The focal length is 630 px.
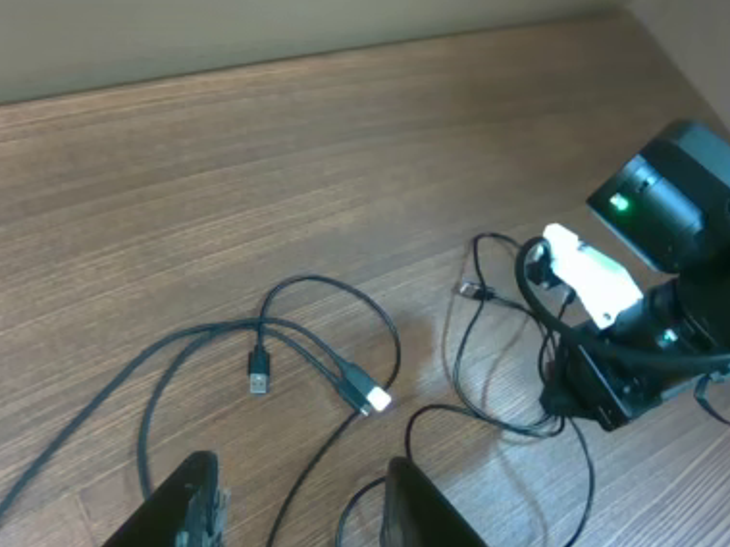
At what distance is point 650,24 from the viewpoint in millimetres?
976

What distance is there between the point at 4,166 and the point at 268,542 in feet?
1.038

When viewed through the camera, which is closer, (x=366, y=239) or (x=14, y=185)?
(x=14, y=185)

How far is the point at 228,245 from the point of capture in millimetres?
478

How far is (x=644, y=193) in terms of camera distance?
0.361 m

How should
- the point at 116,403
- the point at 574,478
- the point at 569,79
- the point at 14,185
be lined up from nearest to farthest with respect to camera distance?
1. the point at 116,403
2. the point at 14,185
3. the point at 574,478
4. the point at 569,79

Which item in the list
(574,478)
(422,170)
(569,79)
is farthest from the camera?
(569,79)

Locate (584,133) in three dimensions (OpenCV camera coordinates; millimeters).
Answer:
(260, -167, 767)

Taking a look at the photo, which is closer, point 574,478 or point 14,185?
point 14,185

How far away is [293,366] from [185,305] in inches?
3.56

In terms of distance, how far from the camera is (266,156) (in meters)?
0.533

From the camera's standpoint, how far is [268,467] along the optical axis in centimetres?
41.7

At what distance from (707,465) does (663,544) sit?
0.107 m

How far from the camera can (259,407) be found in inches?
17.02

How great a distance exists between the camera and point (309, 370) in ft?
1.517

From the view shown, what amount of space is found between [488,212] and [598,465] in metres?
0.248

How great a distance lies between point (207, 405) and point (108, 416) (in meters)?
0.064

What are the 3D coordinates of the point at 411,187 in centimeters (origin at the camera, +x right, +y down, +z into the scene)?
(4.2, -8.1, 59.6)

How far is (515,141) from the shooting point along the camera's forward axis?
0.700m

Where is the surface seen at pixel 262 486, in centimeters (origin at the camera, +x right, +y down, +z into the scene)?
(-6.8, 14.1, 41.0)

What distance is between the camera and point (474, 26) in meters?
0.761

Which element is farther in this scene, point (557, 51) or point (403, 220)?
point (557, 51)

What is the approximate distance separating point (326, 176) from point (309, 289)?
11.7 centimetres
